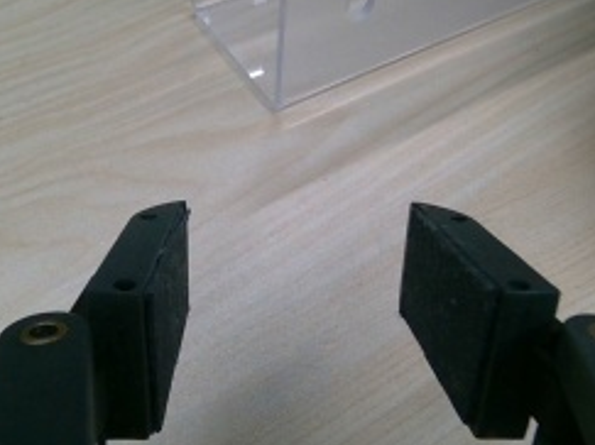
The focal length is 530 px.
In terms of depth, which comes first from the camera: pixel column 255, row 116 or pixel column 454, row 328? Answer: pixel column 454, row 328
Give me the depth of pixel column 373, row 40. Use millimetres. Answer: 185
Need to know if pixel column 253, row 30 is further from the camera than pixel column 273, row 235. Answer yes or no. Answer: yes
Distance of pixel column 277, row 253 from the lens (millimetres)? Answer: 155
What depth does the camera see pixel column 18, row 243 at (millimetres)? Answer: 150
